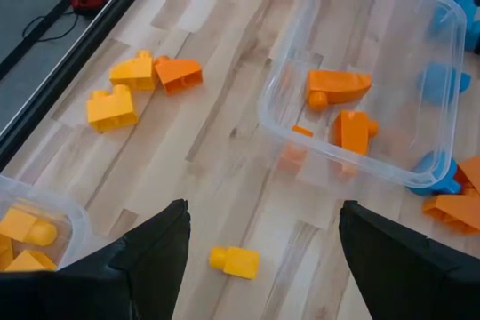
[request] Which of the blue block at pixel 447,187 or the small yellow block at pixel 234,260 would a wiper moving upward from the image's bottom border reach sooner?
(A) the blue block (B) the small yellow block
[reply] (B)
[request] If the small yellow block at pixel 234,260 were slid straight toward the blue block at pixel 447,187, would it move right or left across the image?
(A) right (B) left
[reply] (A)
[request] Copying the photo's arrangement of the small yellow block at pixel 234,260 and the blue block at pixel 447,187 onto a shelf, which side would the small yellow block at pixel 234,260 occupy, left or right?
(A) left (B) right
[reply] (A)
